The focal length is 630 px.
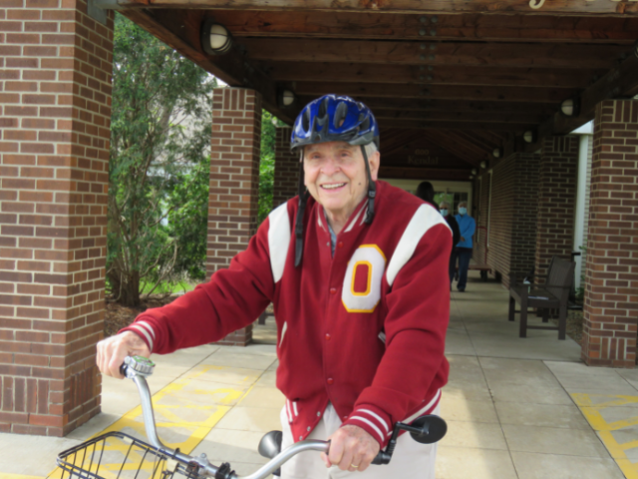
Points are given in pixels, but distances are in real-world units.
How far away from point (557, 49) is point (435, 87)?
239 centimetres

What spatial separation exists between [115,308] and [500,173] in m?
9.94

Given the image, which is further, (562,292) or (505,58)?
(562,292)

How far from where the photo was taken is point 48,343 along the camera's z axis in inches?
170

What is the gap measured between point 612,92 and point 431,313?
20.2 ft

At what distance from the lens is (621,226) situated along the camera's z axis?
692cm

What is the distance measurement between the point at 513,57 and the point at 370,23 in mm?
1834

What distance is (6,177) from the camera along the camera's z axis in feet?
14.3

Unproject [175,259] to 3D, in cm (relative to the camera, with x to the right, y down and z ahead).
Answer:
(-222, 32, 977)

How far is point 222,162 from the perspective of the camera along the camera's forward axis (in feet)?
24.2

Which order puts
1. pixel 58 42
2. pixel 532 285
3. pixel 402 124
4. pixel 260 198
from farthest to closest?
pixel 260 198, pixel 402 124, pixel 532 285, pixel 58 42

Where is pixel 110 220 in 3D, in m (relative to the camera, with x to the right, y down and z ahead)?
(-2.84, -0.26, 8.53)

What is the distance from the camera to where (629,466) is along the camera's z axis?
4359mm

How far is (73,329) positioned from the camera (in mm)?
4391

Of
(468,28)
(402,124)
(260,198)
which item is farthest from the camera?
(260,198)

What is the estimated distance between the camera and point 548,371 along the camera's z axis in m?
6.78

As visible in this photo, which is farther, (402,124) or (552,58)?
(402,124)

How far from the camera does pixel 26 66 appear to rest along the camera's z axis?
14.2ft

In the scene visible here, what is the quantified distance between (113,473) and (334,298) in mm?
2526

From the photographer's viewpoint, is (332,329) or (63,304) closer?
(332,329)

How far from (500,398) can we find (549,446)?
1.14m

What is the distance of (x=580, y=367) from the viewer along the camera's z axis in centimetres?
696

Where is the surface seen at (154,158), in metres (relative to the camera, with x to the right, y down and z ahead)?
(-2.37, -1.17, 9.03)
